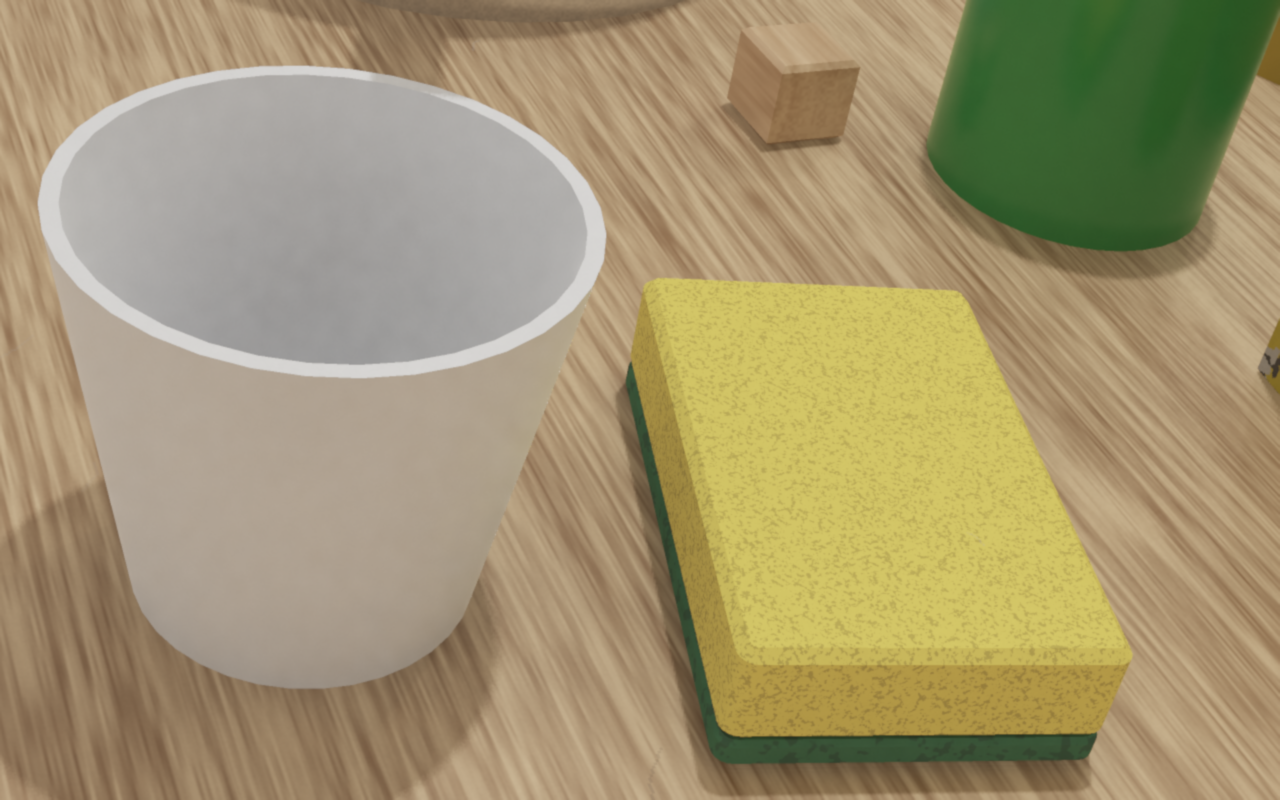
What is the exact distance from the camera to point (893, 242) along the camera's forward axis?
476 millimetres

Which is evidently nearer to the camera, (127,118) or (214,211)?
(127,118)

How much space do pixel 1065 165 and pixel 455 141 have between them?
19.0cm

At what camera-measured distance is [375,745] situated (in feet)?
1.069

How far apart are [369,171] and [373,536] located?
0.252ft

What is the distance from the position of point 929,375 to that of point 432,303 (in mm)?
101

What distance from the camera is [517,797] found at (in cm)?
32.2

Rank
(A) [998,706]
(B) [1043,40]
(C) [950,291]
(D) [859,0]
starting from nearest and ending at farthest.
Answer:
(A) [998,706] < (C) [950,291] < (B) [1043,40] < (D) [859,0]

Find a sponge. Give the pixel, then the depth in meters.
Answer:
(863, 531), 0.346 meters

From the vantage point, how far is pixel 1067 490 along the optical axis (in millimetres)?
410

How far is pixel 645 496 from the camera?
0.387m

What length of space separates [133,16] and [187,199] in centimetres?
18.4

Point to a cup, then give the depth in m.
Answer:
(319, 264), 0.358 m

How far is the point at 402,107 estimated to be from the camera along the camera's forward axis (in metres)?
0.344

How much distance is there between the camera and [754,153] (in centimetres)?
49.9

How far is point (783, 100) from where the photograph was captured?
49.5cm

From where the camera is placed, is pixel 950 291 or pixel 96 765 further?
pixel 950 291

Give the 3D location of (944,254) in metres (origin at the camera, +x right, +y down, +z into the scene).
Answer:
(0.074, -0.035, 0.475)

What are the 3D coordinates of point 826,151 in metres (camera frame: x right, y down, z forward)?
(0.048, -0.064, 0.506)
